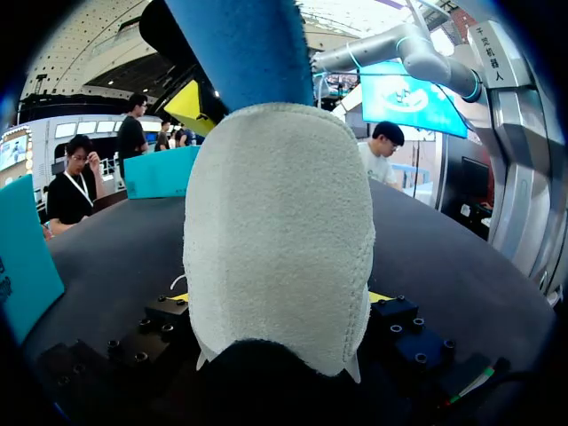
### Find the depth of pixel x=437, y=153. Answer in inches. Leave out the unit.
53.3

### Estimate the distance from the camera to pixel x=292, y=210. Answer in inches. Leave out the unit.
1.9

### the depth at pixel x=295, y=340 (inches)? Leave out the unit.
1.8

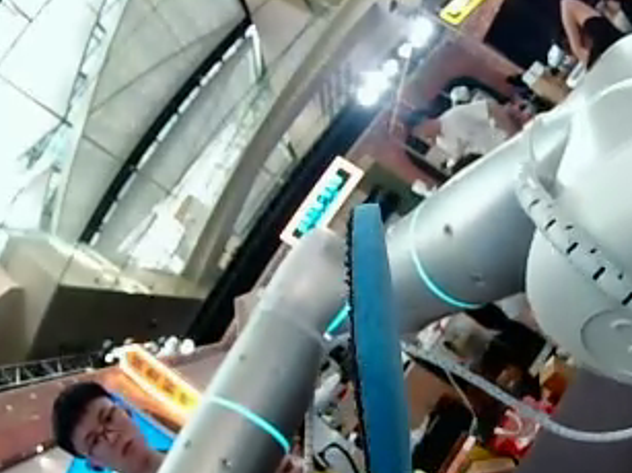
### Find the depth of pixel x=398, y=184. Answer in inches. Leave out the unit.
275.2

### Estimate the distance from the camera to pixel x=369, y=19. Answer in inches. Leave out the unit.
250.0

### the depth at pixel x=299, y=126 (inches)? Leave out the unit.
287.3

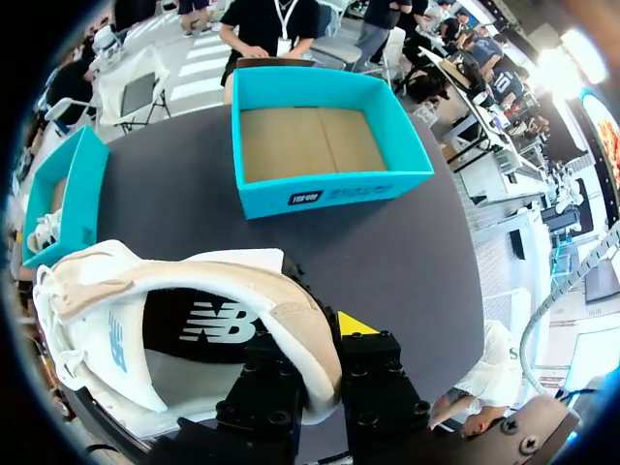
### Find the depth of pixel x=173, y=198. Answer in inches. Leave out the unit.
13.2

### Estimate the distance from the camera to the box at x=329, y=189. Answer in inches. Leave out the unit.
13.0

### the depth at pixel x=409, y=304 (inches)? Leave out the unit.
17.5

